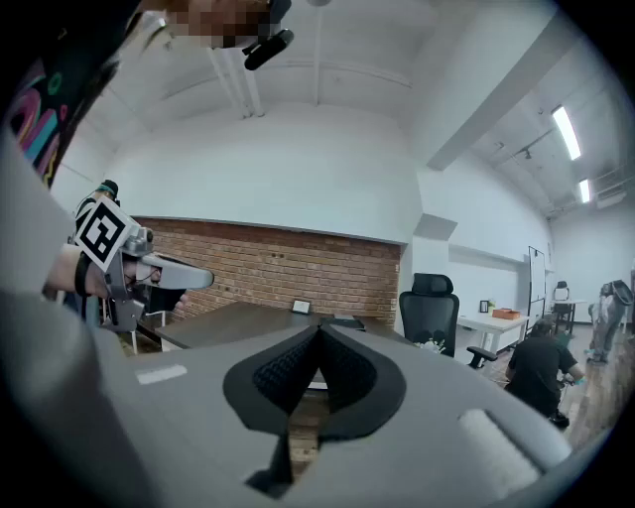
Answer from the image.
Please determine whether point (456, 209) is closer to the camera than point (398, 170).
Yes
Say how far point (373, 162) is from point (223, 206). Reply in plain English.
A string stretched from point (373, 162) to point (223, 206) would measure 141.2 centimetres.
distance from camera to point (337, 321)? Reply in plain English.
The estimated depth of point (337, 321) from the camera is 81.3 centimetres.
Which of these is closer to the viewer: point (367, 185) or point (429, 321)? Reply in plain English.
Of point (429, 321) and point (367, 185), the one nearer the lens is point (429, 321).
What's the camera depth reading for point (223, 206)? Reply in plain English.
The distance from the camera to point (223, 206) is 112.3 centimetres.
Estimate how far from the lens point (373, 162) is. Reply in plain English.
The distance from the camera to point (373, 162) is 124.3 centimetres.
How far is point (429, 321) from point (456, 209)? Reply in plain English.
A string stretched from point (429, 321) to point (456, 209) would measure 95.0 centimetres.
